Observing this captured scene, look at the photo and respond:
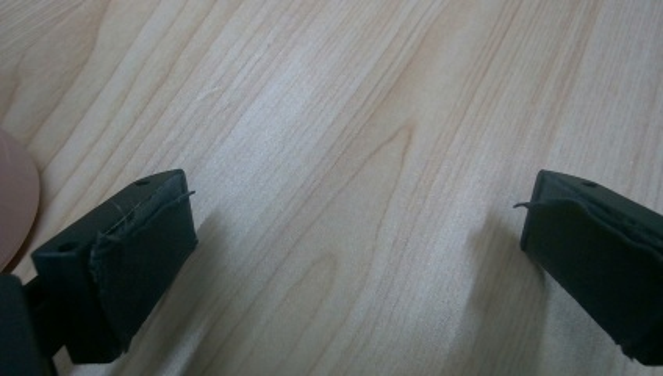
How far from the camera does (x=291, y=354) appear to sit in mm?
85

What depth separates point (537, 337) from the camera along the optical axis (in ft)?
0.285

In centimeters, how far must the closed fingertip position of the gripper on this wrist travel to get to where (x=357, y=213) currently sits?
1.4

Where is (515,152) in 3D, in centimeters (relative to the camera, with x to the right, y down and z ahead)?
(5.8, -1.1, 10.8)

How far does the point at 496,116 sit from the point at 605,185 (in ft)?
0.126

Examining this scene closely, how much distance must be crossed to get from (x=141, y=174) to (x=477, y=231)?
0.102 metres

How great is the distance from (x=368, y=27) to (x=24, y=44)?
0.127 m

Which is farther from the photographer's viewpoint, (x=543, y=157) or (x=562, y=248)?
(x=543, y=157)

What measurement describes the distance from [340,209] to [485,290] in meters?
0.045

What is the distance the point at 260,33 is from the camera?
0.126 metres

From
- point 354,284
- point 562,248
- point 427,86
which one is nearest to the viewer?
point 562,248

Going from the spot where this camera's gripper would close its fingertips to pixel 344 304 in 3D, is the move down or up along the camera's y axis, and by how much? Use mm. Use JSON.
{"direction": "down", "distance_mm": 29}

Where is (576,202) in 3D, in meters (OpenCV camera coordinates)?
(0.049, 0.003, 0.068)

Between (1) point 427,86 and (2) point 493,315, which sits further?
(1) point 427,86

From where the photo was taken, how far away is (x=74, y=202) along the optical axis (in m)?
0.100

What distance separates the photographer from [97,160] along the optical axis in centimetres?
10.6

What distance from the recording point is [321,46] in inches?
4.87

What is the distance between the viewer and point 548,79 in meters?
0.119

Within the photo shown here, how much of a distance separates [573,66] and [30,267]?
0.184 meters

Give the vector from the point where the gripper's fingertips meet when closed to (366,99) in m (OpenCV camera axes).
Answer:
(0.002, -0.032, 0.003)

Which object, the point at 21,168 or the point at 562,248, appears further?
the point at 21,168

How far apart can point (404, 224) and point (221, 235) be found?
0.053m

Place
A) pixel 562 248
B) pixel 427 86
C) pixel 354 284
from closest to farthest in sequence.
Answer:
pixel 562 248 < pixel 354 284 < pixel 427 86

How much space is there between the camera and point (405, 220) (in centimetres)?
9.9

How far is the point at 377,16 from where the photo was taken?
0.129m

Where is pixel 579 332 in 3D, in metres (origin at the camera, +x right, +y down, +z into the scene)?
(0.064, 0.038, 0.087)

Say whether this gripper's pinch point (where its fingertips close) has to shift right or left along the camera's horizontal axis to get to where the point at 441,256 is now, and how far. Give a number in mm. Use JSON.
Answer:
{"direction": "right", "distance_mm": 21}
